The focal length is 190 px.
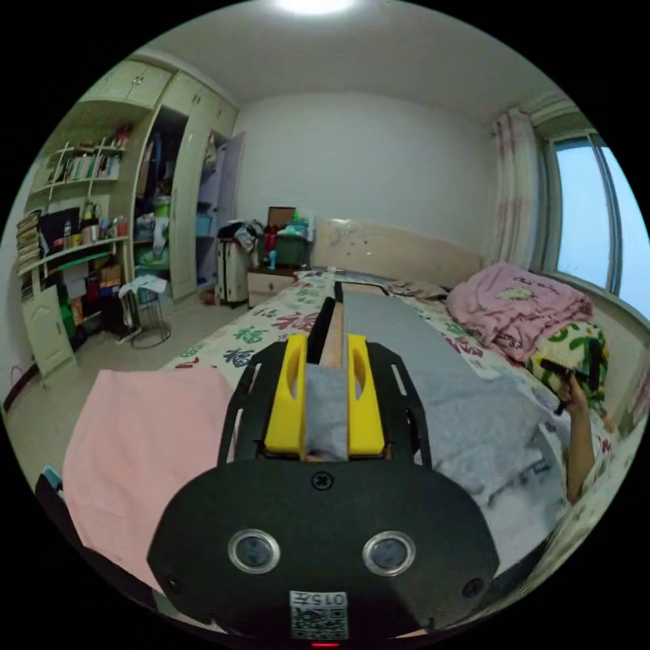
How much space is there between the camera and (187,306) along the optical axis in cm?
216.3

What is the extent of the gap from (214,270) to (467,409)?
334.3 centimetres

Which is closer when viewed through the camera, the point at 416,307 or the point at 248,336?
the point at 248,336

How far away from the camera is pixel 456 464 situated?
261mm

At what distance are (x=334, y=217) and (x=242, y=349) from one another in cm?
222.8

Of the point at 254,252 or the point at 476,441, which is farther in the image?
the point at 254,252

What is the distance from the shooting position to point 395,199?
1976 millimetres

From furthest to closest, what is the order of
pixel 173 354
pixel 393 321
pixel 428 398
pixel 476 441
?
pixel 173 354
pixel 393 321
pixel 428 398
pixel 476 441

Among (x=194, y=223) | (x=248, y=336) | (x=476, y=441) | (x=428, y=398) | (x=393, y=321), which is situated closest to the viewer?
(x=476, y=441)

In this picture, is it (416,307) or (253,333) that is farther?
(416,307)

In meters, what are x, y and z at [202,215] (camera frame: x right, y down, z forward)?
(-1.803, -1.681, 2.099)

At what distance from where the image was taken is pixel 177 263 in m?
1.85

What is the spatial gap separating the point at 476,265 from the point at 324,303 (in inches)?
93.64

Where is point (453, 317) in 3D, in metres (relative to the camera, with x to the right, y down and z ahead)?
(0.930, -0.108, 1.212)

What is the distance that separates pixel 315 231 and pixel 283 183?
0.88 meters

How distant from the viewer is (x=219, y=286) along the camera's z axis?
2238 millimetres

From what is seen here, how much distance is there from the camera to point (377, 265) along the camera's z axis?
7.332 feet

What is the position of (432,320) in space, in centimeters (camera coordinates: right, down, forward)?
(67.7, -7.3, 110.6)

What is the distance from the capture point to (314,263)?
2347mm

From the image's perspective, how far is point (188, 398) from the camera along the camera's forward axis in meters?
0.29

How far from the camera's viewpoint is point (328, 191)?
206.5 centimetres

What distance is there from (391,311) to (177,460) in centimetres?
117.0

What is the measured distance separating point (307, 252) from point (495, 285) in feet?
6.66
